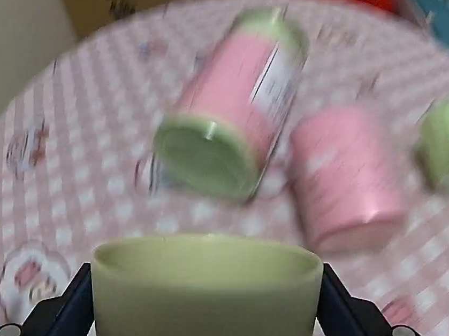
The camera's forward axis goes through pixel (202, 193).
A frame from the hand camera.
1. Assuming the axes x right, y down, z forward, what is the location of the pink canister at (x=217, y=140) in m relative to the camera?
(0.007, -0.022, 0.171)
